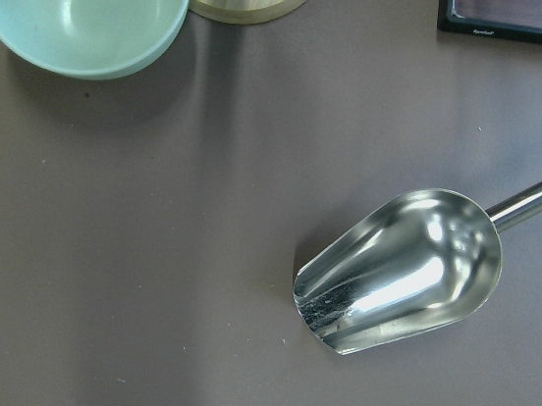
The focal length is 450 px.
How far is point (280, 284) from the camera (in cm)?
37.7
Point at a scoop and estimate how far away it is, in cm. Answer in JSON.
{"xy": [401, 270], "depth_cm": 35.7}
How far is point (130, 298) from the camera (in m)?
0.37
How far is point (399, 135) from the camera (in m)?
0.39
